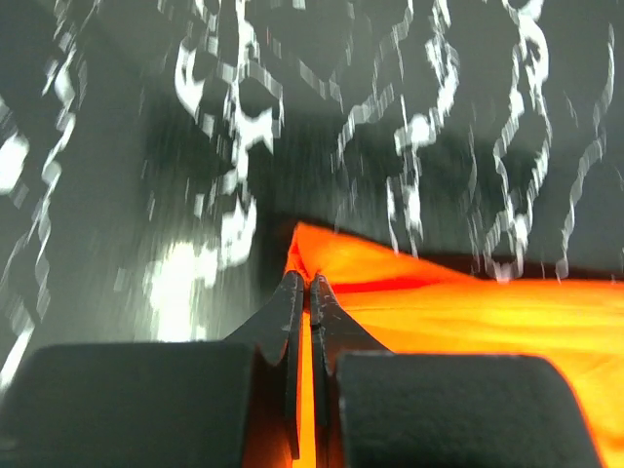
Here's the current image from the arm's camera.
From this vantage point, how far off is pixel (601, 258)?
[1] 219 mm [2] 110 mm [3] 156 mm [4] 78 mm
-> 1
What's the 3D distance pixel (175, 276) to pixel (605, 19)?
[1] 265 mm [2] 83 mm [3] 149 mm
-> 1
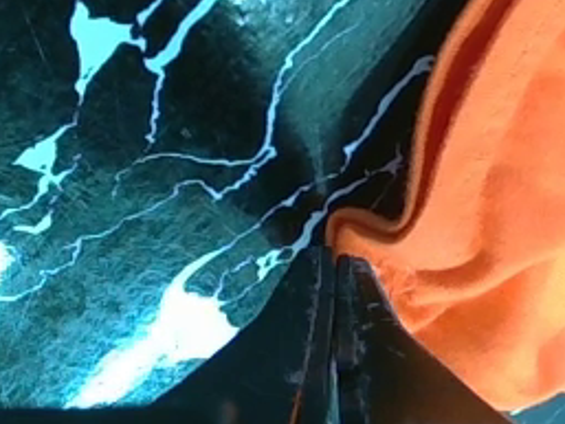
From this vantage point, how far off is pixel (330, 47)?
[1] 13 mm [2] 28 mm [3] 125 mm [4] 60 mm
-> 3
What's the 3D distance pixel (533, 185) to pixel (330, 47)?
[1] 13 mm [2] 27 mm [3] 59 mm
-> 3
